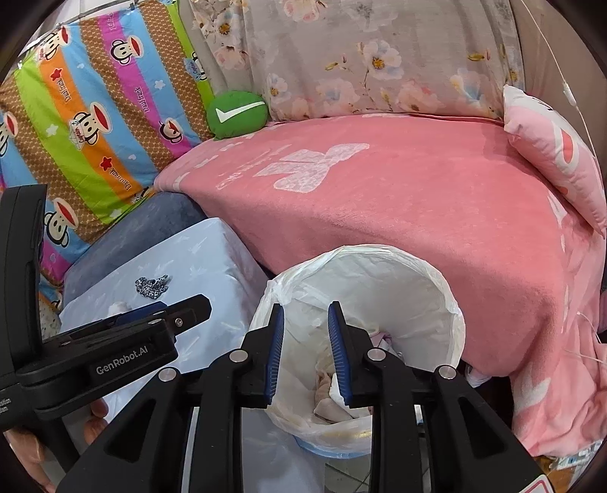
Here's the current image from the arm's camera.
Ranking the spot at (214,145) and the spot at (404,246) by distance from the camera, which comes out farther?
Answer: It's the spot at (214,145).
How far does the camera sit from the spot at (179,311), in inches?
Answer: Roughly 4.9 inches.
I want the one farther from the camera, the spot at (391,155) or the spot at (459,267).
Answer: The spot at (391,155) sits farther back.
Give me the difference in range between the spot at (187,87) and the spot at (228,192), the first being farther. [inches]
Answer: That's about 14.1 inches.
